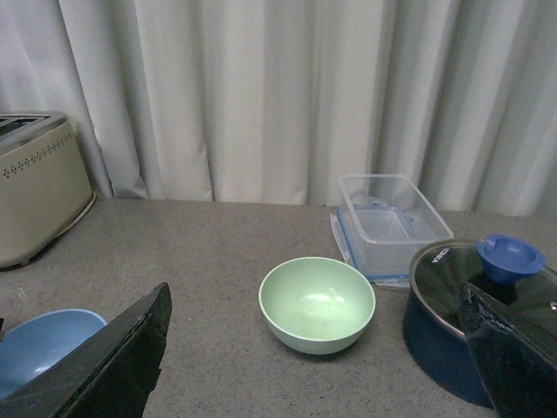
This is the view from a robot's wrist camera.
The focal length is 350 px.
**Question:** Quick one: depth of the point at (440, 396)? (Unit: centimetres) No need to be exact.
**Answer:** The point at (440, 396) sits about 35cm away.

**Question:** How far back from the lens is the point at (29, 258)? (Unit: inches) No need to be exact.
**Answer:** It's about 21in away.

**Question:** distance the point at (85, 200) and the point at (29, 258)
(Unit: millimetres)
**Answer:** approx 167mm

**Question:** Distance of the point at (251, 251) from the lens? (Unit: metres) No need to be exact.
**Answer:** Approximately 0.57m.

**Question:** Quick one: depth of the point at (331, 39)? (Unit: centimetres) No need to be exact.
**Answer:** I'd say 56cm.

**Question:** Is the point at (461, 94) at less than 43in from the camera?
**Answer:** Yes

